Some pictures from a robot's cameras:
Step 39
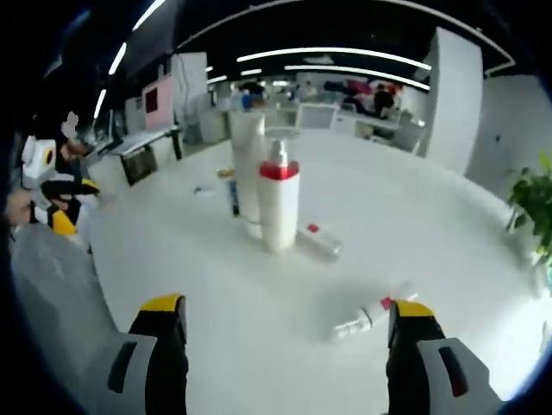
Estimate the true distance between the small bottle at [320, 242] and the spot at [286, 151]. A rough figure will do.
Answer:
132mm
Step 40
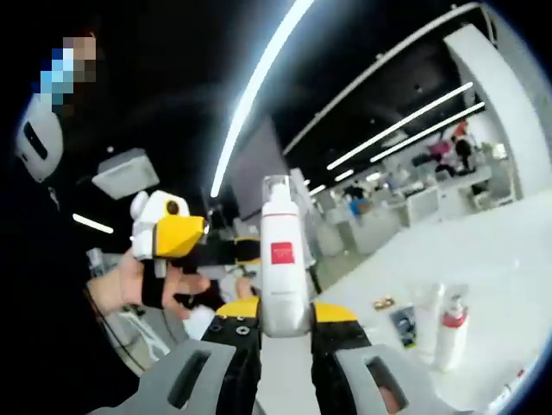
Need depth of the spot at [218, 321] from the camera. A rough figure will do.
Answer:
72mm
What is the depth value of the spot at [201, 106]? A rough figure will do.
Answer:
1940mm
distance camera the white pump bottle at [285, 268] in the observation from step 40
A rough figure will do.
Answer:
108mm
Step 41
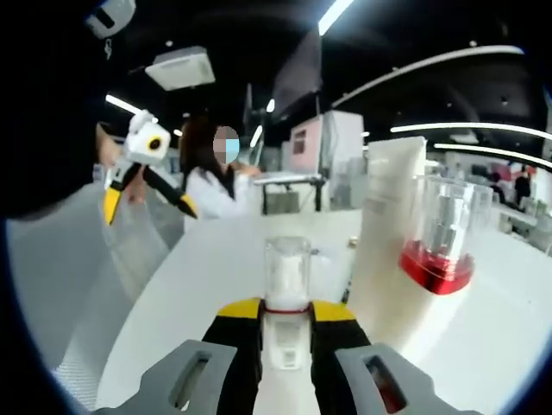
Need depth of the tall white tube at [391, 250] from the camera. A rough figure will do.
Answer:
100mm
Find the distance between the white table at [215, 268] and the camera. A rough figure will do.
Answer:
296mm
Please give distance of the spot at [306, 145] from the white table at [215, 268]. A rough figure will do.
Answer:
660mm
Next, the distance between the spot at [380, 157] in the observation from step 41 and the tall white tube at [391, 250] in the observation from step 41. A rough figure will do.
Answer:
64mm
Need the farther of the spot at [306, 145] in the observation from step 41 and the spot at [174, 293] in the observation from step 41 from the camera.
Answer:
The spot at [306, 145] in the observation from step 41
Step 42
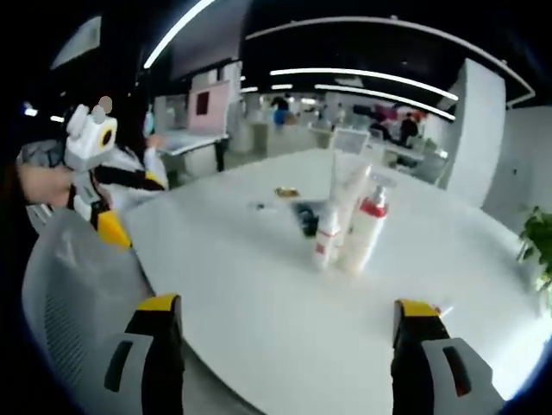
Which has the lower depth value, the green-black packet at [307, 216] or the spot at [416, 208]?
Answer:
The green-black packet at [307, 216]
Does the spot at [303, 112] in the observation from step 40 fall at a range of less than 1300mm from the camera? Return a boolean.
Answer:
False
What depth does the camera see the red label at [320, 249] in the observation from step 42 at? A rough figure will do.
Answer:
266mm
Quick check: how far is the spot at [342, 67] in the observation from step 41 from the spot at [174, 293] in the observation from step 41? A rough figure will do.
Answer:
3673mm
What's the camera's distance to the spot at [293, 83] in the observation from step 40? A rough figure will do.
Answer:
2165mm
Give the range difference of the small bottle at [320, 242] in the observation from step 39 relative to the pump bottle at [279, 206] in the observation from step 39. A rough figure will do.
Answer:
40mm
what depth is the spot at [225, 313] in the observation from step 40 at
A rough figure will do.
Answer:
77mm
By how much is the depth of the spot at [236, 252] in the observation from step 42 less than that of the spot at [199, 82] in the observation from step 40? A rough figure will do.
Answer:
1238mm
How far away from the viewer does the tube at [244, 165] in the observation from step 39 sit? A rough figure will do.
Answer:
217mm
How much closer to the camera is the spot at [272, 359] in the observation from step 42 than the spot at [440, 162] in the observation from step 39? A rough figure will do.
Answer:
1662mm
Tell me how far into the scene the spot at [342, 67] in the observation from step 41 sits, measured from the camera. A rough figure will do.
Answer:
2340mm
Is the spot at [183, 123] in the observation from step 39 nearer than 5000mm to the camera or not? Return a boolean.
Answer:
True
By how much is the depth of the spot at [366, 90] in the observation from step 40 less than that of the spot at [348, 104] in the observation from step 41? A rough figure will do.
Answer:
1283mm
